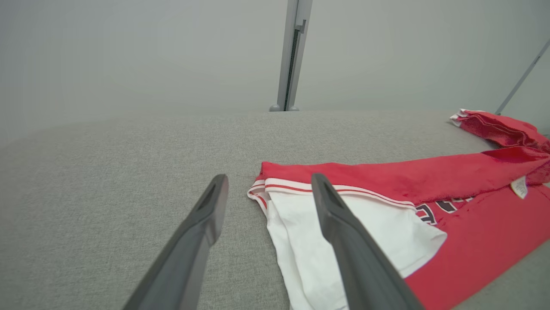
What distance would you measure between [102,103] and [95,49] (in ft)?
0.53

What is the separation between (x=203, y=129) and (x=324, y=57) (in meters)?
0.50

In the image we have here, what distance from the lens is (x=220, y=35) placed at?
57.6 cm

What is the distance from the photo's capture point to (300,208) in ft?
0.68

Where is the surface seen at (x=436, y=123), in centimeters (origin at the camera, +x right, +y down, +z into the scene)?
(36.5, -9.3, 45.5)

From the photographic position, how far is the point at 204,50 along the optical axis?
592 mm

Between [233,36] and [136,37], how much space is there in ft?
0.84

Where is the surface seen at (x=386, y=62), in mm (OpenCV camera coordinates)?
(389, -351, 702)

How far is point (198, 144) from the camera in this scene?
1.029ft

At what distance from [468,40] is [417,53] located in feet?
0.65

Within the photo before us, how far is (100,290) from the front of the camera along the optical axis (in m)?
0.16

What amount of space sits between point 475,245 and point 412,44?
72.1 centimetres

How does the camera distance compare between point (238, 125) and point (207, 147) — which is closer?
point (207, 147)

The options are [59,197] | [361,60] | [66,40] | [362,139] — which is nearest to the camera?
[59,197]

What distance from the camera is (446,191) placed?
9.92 inches

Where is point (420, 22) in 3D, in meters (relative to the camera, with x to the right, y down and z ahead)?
(0.468, -0.451, 0.633)

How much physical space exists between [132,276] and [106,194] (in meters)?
0.11

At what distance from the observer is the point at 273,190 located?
0.725 feet

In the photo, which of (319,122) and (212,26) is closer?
(319,122)

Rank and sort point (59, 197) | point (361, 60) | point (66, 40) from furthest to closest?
point (361, 60) > point (66, 40) > point (59, 197)

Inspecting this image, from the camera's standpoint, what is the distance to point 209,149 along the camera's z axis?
0.995ft

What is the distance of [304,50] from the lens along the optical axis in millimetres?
639
